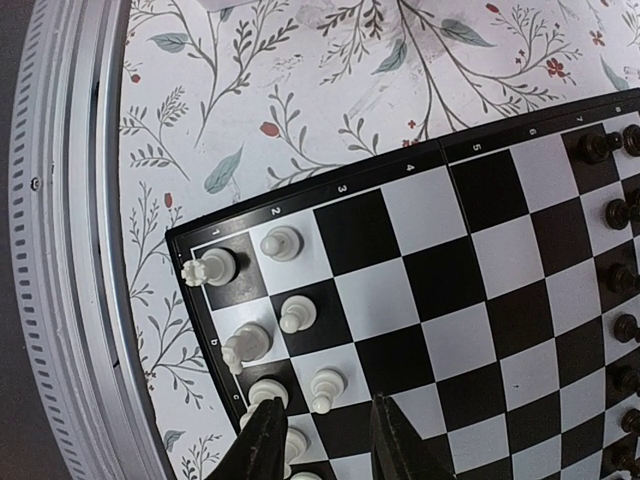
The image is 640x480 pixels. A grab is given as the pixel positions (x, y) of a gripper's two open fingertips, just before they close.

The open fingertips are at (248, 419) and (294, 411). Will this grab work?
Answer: No

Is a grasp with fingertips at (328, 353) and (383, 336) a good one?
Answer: No

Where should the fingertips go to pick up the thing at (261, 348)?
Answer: [[232, 302], [269, 382]]

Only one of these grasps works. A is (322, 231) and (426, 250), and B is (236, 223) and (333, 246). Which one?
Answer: B

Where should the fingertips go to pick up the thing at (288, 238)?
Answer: [[249, 250], [320, 236]]

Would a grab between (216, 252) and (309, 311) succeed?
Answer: No

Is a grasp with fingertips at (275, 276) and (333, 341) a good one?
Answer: Yes

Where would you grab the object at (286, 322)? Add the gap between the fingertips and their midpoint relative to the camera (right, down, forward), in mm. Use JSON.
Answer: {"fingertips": [[280, 338], [318, 283]], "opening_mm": 31, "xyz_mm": [-10, 33, 148]}

